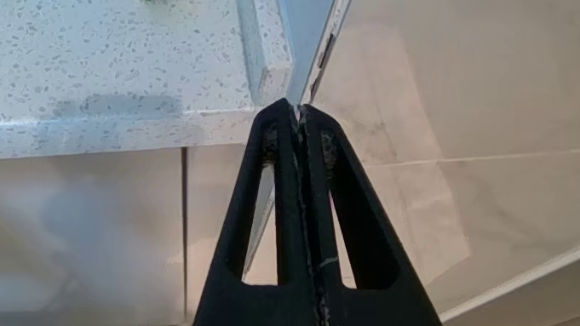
**Camera distance of the spot at pixel (x=235, y=16)? Use metres.**
0.34

**What's the distance from my viewpoint to the spot at pixel (x=223, y=37)? Use metres.**
0.33

**Estimate how far the spot at pixel (x=175, y=20) lies from the spot at pixel (x=235, y=16) in the physical scene. Use metres.**
0.04

